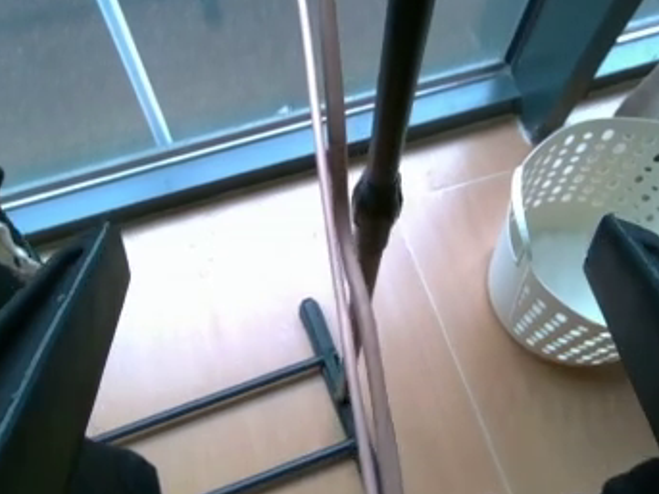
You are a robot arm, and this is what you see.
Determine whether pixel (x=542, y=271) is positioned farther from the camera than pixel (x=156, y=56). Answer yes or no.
yes
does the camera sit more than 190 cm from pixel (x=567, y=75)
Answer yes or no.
no
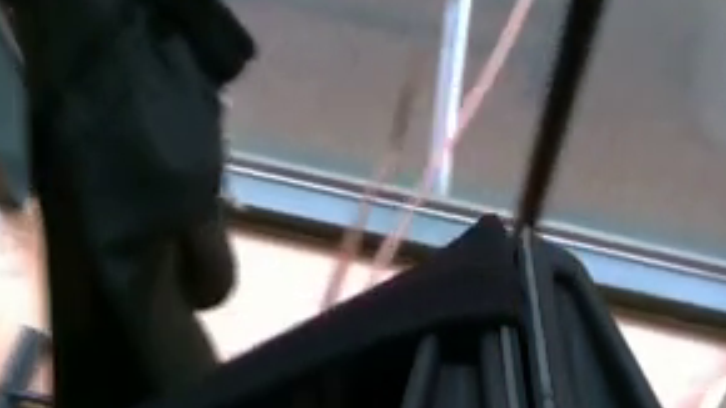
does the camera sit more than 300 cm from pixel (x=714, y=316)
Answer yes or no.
no
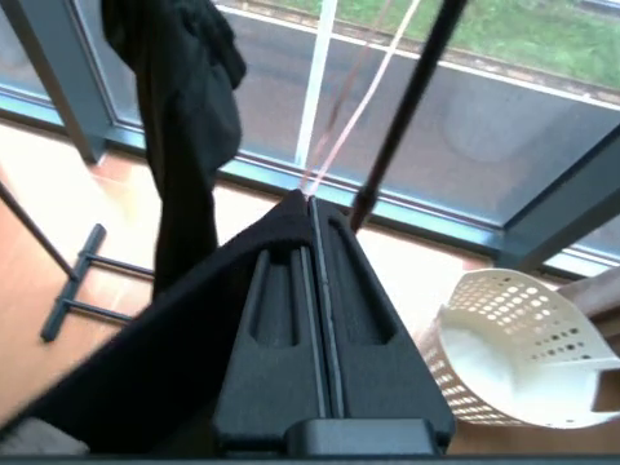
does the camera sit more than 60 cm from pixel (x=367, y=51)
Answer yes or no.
yes
